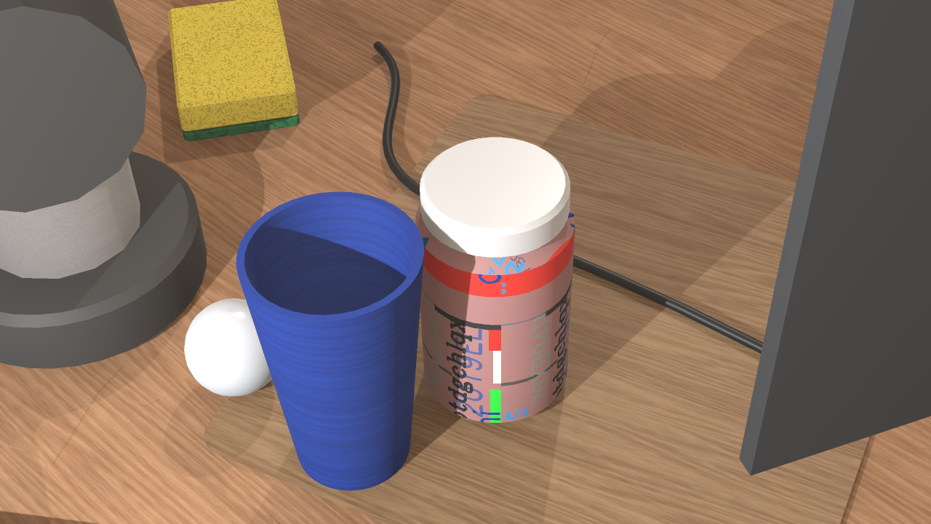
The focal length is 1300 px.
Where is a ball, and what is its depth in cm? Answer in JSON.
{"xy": [226, 349], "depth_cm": 54.9}
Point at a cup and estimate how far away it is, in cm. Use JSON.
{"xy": [343, 355], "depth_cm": 47.0}
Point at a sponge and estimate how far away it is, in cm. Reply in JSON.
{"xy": [231, 69], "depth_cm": 71.9}
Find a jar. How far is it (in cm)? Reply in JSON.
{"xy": [496, 278], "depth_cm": 49.7}
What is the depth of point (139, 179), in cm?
63.7
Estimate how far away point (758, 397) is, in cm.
43.3
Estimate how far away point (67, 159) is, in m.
0.530
